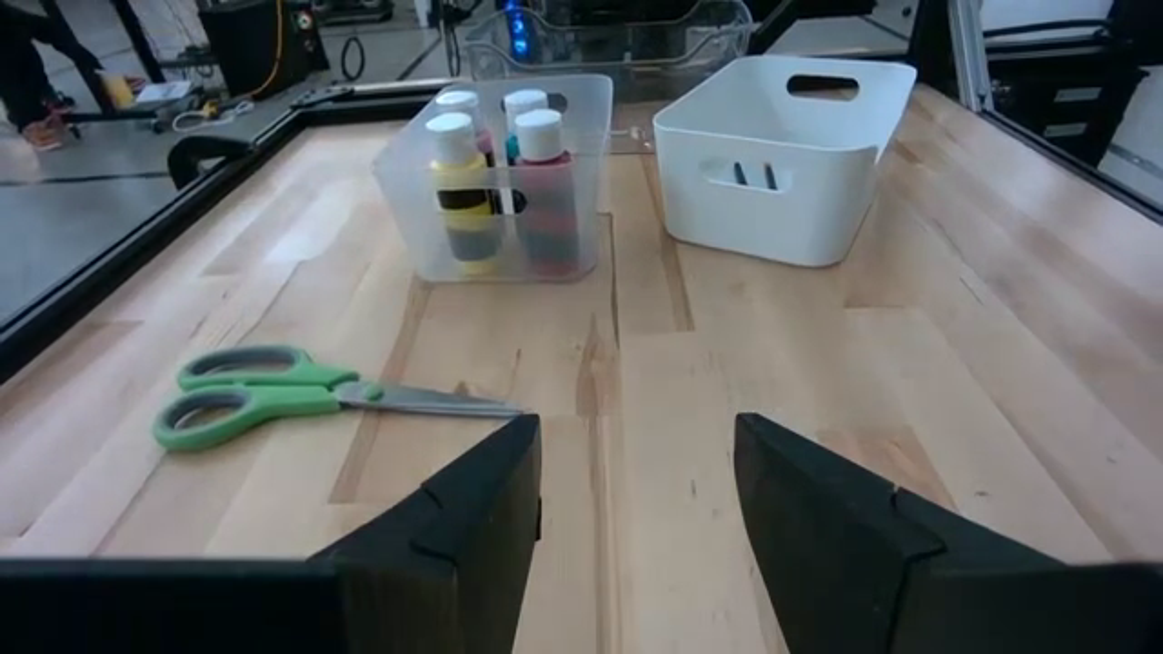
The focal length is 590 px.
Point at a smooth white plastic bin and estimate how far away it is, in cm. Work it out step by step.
Location: (793, 226)
Endpoints: (658, 150), (875, 166)
Size in pixels = √((875 - 658)² + (166 - 150)²) = 218 px
Physical size ≈ 12.8 cm
Distance from the camera = focal length × physical size / size in pixels = 590 × 12.8 / 218 = 34.6 cm
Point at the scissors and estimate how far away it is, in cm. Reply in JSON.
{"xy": [251, 384], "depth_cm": 31.3}
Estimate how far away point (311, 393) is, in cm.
30.4
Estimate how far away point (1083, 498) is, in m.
0.230
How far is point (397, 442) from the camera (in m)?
0.283
